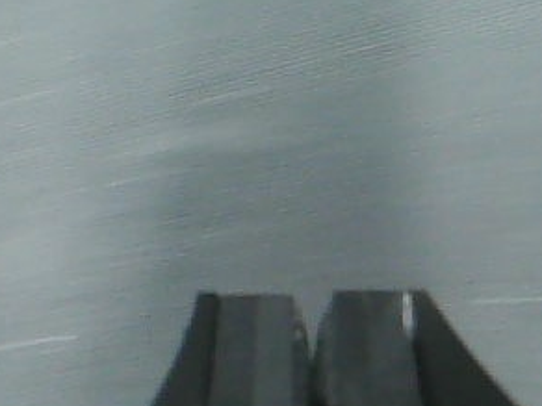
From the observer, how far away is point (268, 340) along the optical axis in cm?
9.9

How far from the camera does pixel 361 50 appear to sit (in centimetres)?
24.3

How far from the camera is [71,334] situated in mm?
239

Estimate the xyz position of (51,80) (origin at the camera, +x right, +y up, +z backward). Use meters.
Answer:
(-0.060, 0.034, -0.252)

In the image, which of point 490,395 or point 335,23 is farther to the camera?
point 335,23

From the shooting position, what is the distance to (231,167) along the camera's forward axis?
24.2 cm

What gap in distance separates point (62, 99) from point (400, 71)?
91mm

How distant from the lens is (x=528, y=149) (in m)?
0.233

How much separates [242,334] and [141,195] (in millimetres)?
147

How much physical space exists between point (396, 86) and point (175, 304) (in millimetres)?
80

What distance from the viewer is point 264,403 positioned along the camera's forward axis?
9.0 cm

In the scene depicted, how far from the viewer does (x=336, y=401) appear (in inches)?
3.58

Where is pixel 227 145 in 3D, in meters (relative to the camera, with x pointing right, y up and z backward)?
(-0.011, 0.015, -0.243)

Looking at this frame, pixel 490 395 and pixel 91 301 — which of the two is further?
pixel 91 301

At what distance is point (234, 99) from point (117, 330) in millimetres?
66

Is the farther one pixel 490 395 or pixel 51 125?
pixel 51 125

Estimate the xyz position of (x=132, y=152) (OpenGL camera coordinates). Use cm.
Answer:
(-3.6, 1.3, -24.6)

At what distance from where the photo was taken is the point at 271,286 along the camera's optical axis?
235mm

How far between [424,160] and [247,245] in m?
0.050

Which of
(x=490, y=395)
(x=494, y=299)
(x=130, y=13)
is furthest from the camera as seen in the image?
(x=130, y=13)

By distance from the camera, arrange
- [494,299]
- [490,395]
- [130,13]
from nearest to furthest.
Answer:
[490,395] < [494,299] < [130,13]

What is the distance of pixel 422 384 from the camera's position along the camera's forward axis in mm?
91

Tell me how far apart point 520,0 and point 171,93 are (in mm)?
97
